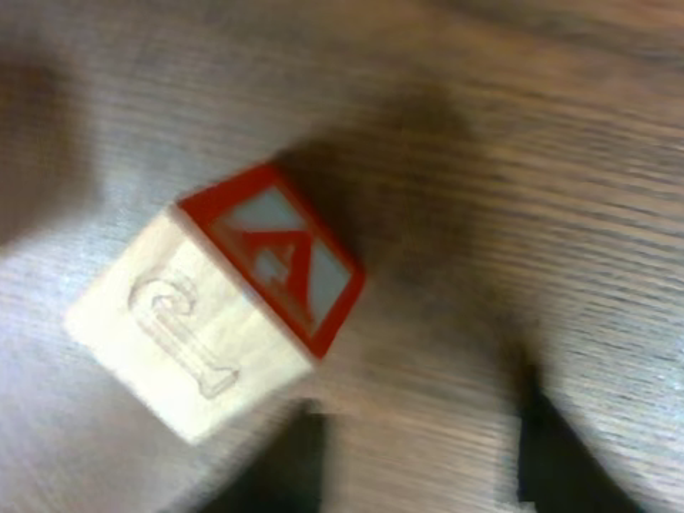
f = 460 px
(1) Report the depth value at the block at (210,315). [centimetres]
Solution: roughly 6.5 cm
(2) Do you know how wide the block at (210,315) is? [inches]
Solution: roughly 1.2 in
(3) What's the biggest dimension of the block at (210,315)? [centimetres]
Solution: roughly 4.2 cm
